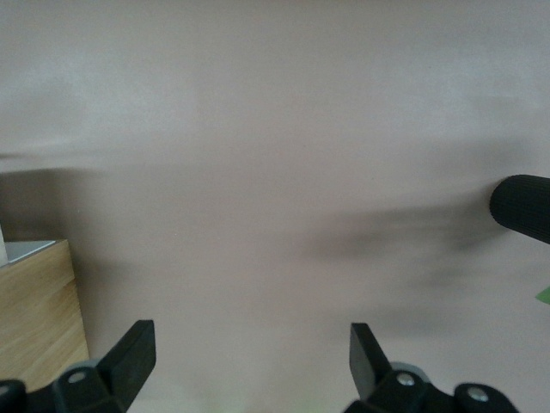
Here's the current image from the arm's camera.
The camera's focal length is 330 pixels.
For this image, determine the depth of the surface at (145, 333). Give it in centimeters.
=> 13.9 cm
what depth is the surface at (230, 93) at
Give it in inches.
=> 21.3 in
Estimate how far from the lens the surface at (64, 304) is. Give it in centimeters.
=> 57.6 cm
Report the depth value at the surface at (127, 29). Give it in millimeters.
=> 518 mm
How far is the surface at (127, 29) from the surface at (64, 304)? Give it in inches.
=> 18.6 in
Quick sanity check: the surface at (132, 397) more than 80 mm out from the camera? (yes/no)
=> yes
